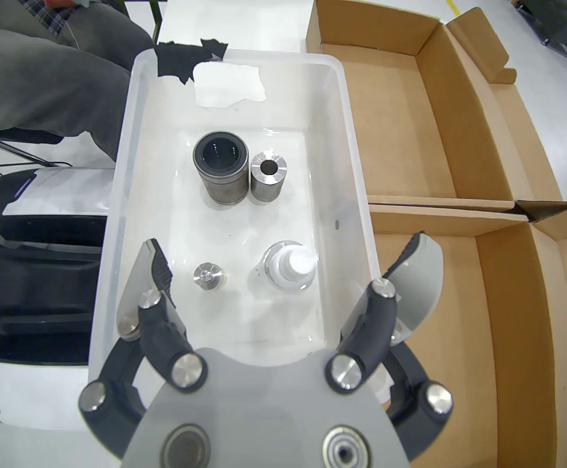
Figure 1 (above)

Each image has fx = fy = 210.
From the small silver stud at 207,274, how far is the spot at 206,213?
Estimated: 3.5 inches.
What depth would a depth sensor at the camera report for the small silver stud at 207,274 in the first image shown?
Somewhere near 7.5 inches.
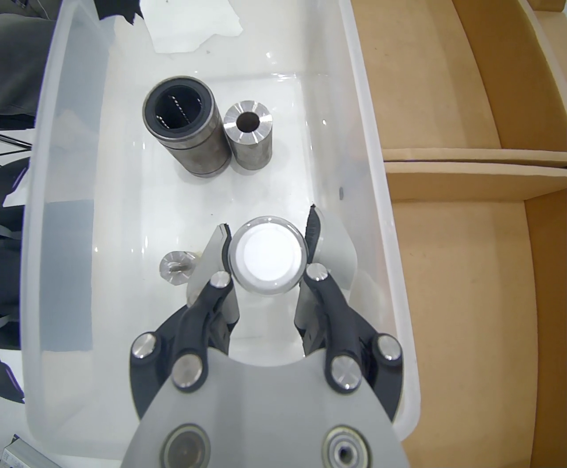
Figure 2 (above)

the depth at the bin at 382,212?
Its depth is about 4.2 inches.
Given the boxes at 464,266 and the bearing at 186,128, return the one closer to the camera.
It looks like the bearing is nearer.
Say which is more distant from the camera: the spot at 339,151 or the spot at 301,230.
The spot at 301,230 is the farther one.
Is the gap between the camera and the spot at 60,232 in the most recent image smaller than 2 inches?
no
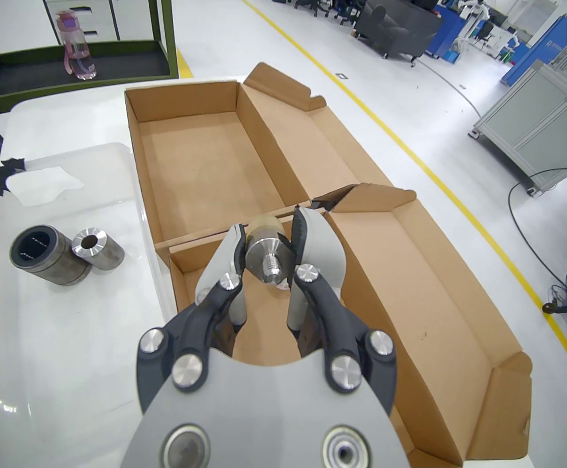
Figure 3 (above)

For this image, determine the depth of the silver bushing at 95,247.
The silver bushing at 95,247 sits about 9.4 inches away.
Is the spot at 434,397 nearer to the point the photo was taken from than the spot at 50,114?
yes
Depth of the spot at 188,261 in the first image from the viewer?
About 9.4 inches.
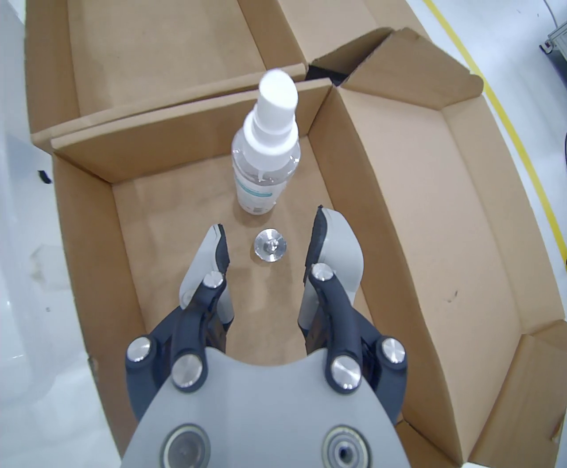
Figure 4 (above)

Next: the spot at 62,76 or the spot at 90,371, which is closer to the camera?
The spot at 90,371 is nearer the lens.
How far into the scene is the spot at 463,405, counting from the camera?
It's roughly 5.7 inches from the lens.
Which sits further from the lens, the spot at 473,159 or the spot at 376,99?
The spot at 473,159 is deeper.
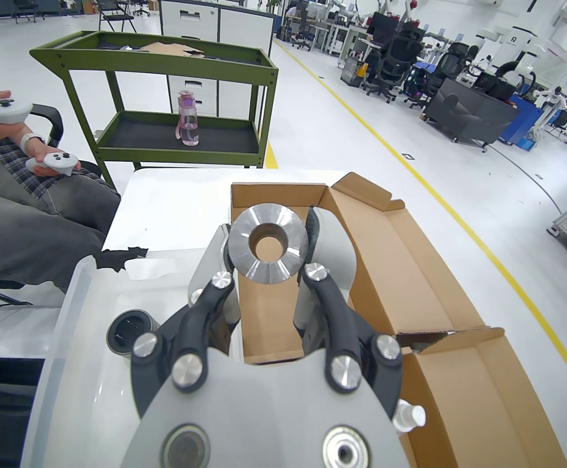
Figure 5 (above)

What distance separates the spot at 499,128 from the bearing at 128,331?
My estimate is 175.5 inches.
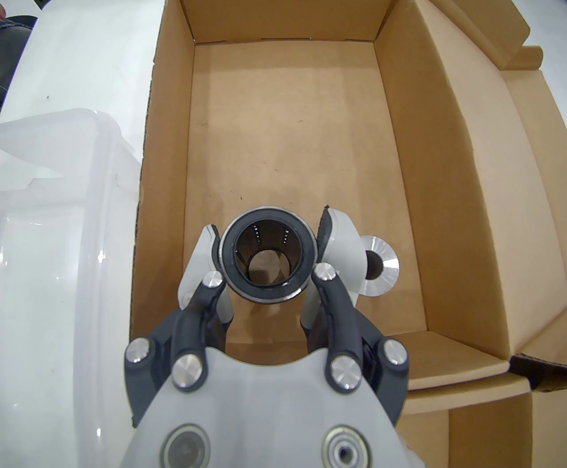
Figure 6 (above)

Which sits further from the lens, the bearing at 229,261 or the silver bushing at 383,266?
The silver bushing is farther.
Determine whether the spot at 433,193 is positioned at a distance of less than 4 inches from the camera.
no
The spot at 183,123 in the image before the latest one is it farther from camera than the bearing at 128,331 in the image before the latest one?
yes
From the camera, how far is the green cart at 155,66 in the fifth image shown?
I'd estimate 23.6 inches.
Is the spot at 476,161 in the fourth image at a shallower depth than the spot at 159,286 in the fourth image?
no
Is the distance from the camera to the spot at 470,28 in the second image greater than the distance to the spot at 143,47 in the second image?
yes
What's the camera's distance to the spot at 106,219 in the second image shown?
That's 7.9 inches.
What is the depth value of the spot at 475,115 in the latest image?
It's 5.6 inches away.
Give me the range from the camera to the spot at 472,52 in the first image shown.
Approximately 13.1 inches.
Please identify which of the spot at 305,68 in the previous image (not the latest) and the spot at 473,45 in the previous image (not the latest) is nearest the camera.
The nearer one is the spot at 473,45 in the previous image (not the latest).
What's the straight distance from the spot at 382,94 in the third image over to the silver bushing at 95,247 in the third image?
It comes to 106.3 inches.
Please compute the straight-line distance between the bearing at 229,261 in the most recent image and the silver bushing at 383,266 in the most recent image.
It's about 3.7 inches.
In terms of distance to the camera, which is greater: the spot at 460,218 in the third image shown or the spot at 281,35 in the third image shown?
The spot at 281,35 in the third image shown is more distant.
